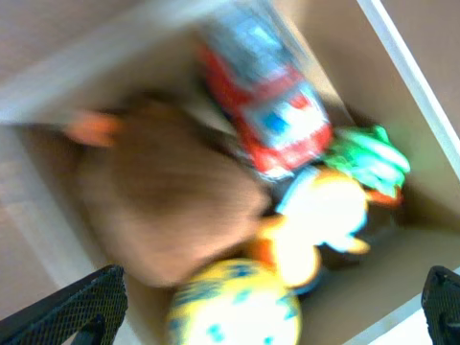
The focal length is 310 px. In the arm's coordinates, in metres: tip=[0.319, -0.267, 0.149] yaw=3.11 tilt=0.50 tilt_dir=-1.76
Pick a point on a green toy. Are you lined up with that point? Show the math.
Green toy: at (378, 162)
Where the gripper would land: (254, 235)
Gap right in the picture ≈ 0.082 m
Gap up in the picture ≈ 0.047 m
Picture right, in the arm's axes = (cos(yaw), sin(yaw)) = (cos(3.11), sin(3.11)) = (-1.000, 0.032)
Picture up, in the arm's axes = (-sin(yaw), cos(yaw)) = (-0.032, -1.000)
Move = gap right × picture right + gap up × picture up = 0.082 × (-1.000, 0.032) + 0.047 × (-0.032, -1.000) = (-0.084, -0.044) m
New position = tip + move = (0.319, -0.267) + (-0.084, -0.044) = (0.235, -0.311) m
Length of the move = √((-0.084)² + (-0.044)²) = 0.095 m
Lined up (within 0.02 m)? 0.095 ≥ 0.02, so no
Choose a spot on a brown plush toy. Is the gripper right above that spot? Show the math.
Brown plush toy: at (167, 205)
Where the gripper would land: (254, 235)
Gap right in the picture ≈ -0.049 m
Gap up in the picture ≈ 0.018 m
Picture right, in the arm's axes = (cos(yaw), sin(yaw)) = (cos(3.11), sin(3.11)) = (-1.000, 0.032)
Picture up, in the arm's axes = (-sin(yaw), cos(yaw)) = (-0.032, -1.000)
Move = gap right × picture right + gap up × picture up = -0.049 × (-1.000, 0.032) + 0.018 × (-0.032, -1.000) = (0.048, -0.020) m
New position = tip + move = (0.319, -0.267) + (0.048, -0.020) = (0.367, -0.287) m
Length of the move = √(0.048² + (-0.020)²) = 0.052 m
Lined up (within 0.02 m)? 0.052 ≥ 0.02, so no
